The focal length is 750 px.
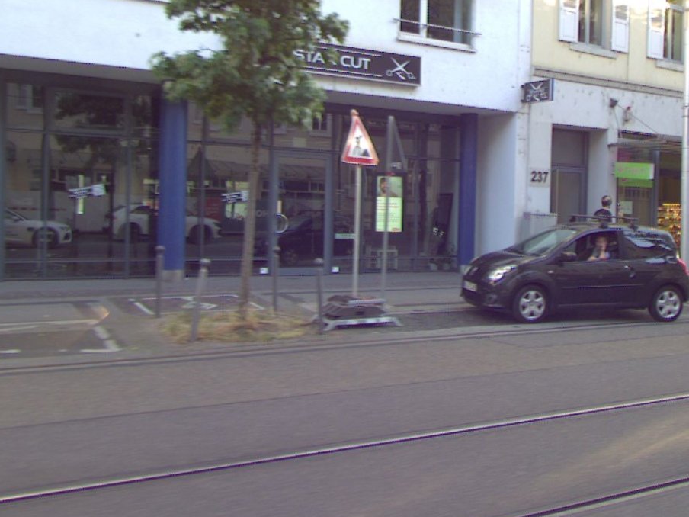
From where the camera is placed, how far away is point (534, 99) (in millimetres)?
16732

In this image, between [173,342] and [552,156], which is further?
[552,156]

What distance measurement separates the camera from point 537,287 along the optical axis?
36.8 ft

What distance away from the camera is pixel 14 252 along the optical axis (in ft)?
49.7

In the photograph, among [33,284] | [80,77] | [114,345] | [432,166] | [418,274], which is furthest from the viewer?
[432,166]

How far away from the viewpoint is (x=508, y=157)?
54.6ft

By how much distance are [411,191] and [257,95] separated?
822 centimetres

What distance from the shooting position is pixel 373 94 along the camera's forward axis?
15.5m

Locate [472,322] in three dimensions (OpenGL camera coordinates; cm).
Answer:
(180, -85, -1035)

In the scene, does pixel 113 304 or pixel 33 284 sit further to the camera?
pixel 33 284

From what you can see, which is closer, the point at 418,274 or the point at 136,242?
the point at 136,242

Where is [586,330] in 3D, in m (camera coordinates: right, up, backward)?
(3.15, -0.90, -9.60)

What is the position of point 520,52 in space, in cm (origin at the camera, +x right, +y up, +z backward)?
(399, 447, -1655)

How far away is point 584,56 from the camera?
684 inches

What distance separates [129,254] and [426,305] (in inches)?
233

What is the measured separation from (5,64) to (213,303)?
5892mm

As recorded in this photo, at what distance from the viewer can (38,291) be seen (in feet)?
39.3

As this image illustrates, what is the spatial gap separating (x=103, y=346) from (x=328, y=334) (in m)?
2.58

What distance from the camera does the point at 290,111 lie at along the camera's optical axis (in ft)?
30.0

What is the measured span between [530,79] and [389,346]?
9.81 m

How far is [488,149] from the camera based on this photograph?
17.3 meters

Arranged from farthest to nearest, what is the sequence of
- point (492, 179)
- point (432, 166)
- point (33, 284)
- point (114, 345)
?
point (432, 166)
point (492, 179)
point (33, 284)
point (114, 345)

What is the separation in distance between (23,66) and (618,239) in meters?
10.5
